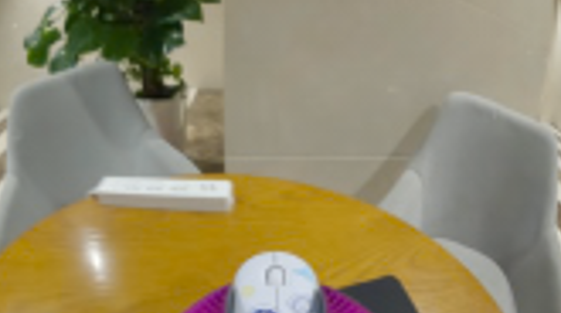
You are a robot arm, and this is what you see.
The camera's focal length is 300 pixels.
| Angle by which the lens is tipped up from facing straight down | 60° |
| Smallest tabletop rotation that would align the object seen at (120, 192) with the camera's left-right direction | 2° |
